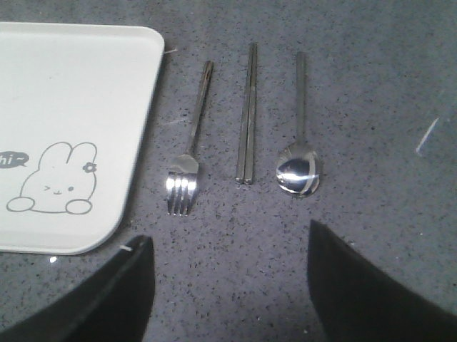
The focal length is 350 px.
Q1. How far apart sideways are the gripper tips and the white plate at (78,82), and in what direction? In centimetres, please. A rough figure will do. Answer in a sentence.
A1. The lateral shift required before the jaws line up with the white plate at (78,82) is 16 centimetres left.

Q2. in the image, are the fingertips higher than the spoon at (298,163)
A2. No.

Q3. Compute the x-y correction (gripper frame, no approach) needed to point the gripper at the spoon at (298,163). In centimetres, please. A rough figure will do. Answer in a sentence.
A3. The sideways and vertical offset from the gripper's axis to the spoon at (298,163) is 6 centimetres right and 4 centimetres down.

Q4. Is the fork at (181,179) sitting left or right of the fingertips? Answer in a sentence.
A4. From the hand's current position, the fork at (181,179) is to the left.

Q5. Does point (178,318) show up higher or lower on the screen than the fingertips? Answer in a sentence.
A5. Point (178,318) is lower in the picture.

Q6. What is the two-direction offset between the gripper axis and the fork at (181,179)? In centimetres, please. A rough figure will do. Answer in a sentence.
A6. To center the fork at (181,179) on the tool axis, the gripper moves 4 centimetres left and 5 centimetres down.

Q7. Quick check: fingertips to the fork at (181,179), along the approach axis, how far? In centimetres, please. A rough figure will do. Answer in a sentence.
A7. In the gripper's forward direction, the gap from the tips to the fork at (181,179) measures 17 centimetres.

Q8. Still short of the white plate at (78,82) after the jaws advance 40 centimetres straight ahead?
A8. No

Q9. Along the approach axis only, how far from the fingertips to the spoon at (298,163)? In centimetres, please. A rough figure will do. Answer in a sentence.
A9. To be level with the spoon at (298,163), the gripper must still advance 18 centimetres.

